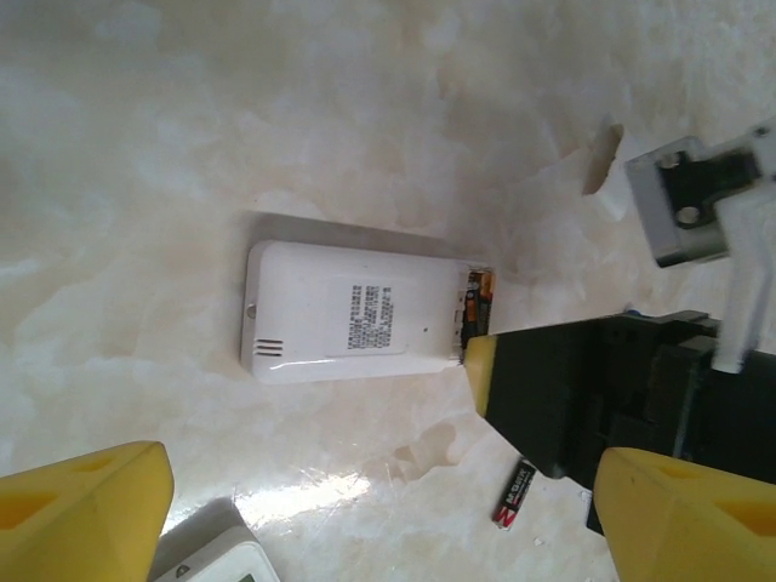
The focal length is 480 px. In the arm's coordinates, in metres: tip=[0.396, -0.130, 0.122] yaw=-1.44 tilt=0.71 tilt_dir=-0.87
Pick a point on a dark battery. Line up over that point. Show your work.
Dark battery: at (505, 514)
Where the gripper would land: (217, 364)
Offset right in the picture ≈ 0.159 m
Offset up in the picture ≈ -0.110 m
Picture right, in the arm's axes = (cos(yaw), sin(yaw)) = (cos(-1.44), sin(-1.44)) = (0.130, -0.991)
Picture up, in the arm's axes = (-sin(yaw), cos(yaw)) = (0.991, 0.130)
Move = offset right · picture right + offset up · picture up = 0.159 · (0.130, -0.991) + (-0.110) · (0.991, 0.130) = (-0.088, -0.172) m
Target = tip + move = (0.396, -0.130) + (-0.088, -0.172) = (0.308, -0.302) m
Length of the move = √((-0.088)² + (-0.172)²) = 0.193 m
Lined up before moving (within 0.02 m)? 0.193 ≥ 0.02, so no
